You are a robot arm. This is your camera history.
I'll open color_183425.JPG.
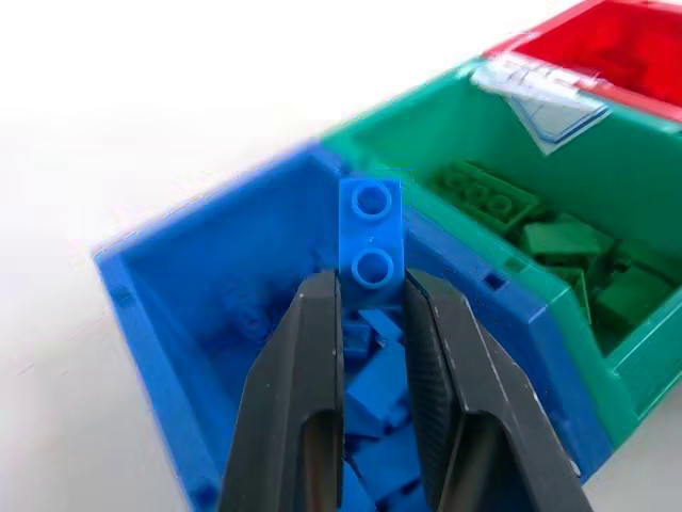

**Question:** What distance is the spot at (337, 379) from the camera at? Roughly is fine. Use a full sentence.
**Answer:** The estimated depth of the spot at (337, 379) from the camera is 61 mm.

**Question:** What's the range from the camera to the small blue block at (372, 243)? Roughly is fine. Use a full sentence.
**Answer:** The camera sees the small blue block at (372, 243) at a depth of 99 mm.

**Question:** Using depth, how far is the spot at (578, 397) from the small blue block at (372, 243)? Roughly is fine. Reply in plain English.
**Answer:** Straight-line distance, the spot at (578, 397) to the small blue block at (372, 243): 93 mm.

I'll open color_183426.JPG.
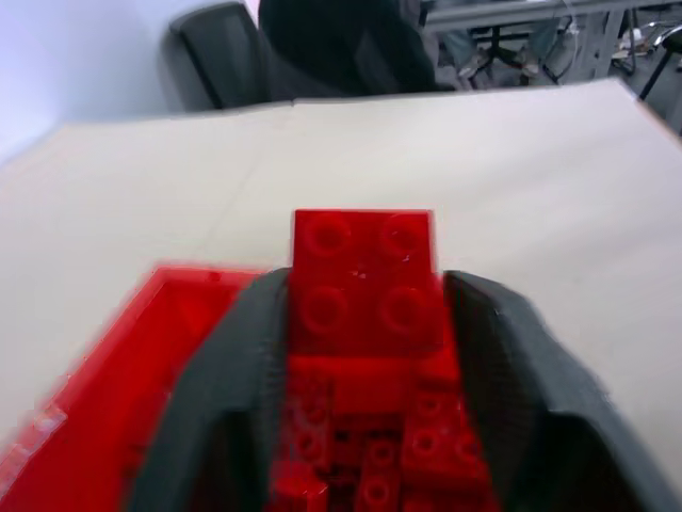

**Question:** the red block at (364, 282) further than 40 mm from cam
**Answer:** yes

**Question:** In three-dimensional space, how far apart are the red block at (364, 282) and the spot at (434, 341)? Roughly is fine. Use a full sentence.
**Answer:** Taking depth into account, the red block at (364, 282) and the spot at (434, 341) are 19 mm apart.

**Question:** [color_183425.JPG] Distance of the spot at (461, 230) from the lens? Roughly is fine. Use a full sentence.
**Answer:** From where the picture was taken, the spot at (461, 230) is about 163 mm away.

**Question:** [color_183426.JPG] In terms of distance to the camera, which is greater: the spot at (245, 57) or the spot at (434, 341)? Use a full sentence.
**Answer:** Comparing the spot at (245, 57) with the spot at (434, 341), the object at greater depth is the spot at (245, 57).

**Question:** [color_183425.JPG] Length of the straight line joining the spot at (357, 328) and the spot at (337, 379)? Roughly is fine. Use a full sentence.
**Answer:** Measured in 3D, the distance from the spot at (357, 328) to the spot at (337, 379) is 157 mm.

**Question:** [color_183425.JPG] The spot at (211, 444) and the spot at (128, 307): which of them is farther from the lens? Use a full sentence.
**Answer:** In terms of distance to the camera, between the spot at (211, 444) and the spot at (128, 307) the larger belongs to the spot at (128, 307).

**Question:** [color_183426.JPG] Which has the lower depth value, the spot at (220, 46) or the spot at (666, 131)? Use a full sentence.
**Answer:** Of the spot at (220, 46) and the spot at (666, 131), the one in front from the camera's view is the spot at (666, 131).

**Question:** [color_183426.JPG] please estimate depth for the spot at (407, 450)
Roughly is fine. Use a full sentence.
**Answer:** Measured from the camera, the spot at (407, 450) is 161 mm away.

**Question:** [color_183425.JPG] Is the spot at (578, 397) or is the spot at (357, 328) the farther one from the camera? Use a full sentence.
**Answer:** Checking the spot at (578, 397) against the spot at (357, 328), the farther from the camera turns out to be the spot at (357, 328).

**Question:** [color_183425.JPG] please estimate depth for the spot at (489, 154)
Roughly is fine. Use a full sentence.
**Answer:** The depth of the spot at (489, 154) is 273 mm.

